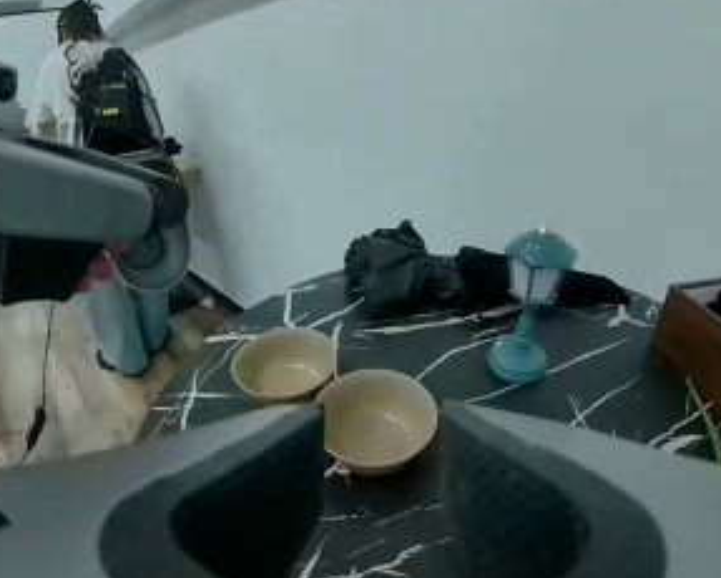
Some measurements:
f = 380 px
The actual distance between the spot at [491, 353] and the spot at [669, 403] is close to 23.0 cm.
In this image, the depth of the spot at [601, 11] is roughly 44.2 cm.
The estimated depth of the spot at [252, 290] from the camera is 164.4 cm.
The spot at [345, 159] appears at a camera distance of 96.3 cm.
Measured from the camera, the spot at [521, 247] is 38.2 cm away.
